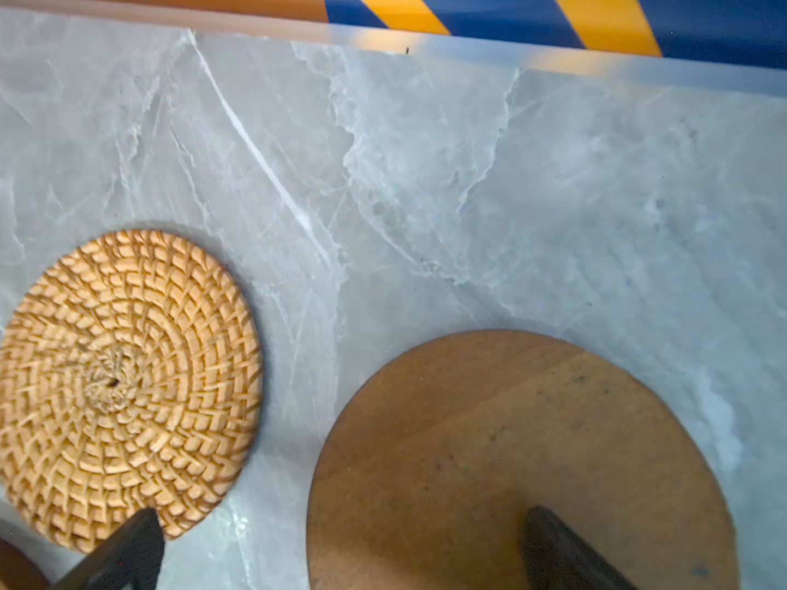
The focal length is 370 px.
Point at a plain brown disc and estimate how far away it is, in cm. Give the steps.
Pixel: (488, 441)
Endpoints: (309, 492), (722, 492)
Size in pixels = 722 - 309 = 413 px
Physical size: about 10.8 cm
Depth = focal length * physical size / size in pixels = 370 * 10.8 / 413 = 9.7 cm
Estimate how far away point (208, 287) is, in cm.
13.1
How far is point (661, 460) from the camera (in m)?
0.097
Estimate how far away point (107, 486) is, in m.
0.126
